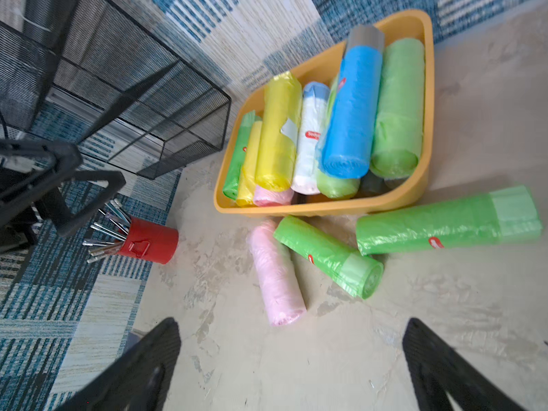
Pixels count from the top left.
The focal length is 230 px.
Does going left move the gripper toward the pink roll at (x=273, y=263)? Answer: yes
Given the blue roll at (x=348, y=144), is the pink roll at (x=273, y=263) down or up from it in the picture? Answer: down
In this gripper-camera shot, is the green roll at (x=355, y=271) positioned within 10 inches of the fingertips, measured point to point? Answer: yes
Which lateral side of the blue roll at (x=348, y=144), as seen in the photo, are the fingertips on? Answer: left
If someone dragged the blue roll at (x=348, y=144) to the pink roll at (x=273, y=263), would that drag bring the object closer to the camera or farther from it? Answer: farther
